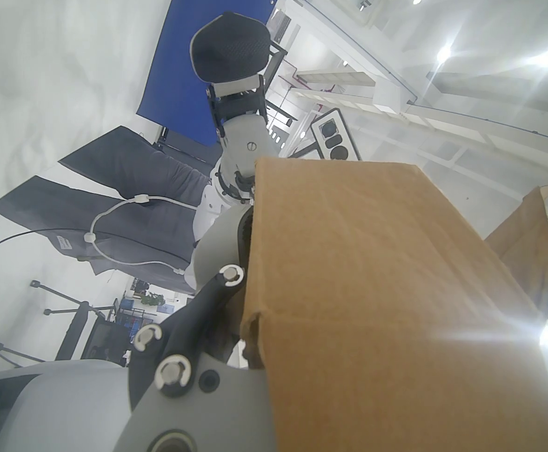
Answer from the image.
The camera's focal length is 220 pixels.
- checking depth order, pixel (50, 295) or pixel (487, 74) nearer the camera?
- pixel (50, 295)
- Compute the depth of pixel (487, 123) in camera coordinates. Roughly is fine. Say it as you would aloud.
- four hundred twenty-eight centimetres
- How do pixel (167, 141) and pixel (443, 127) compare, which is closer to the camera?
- pixel (167, 141)
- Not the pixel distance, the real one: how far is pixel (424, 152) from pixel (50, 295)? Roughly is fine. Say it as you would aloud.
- seven hundred thirty-six centimetres
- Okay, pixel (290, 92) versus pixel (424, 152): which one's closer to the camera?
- pixel (424, 152)
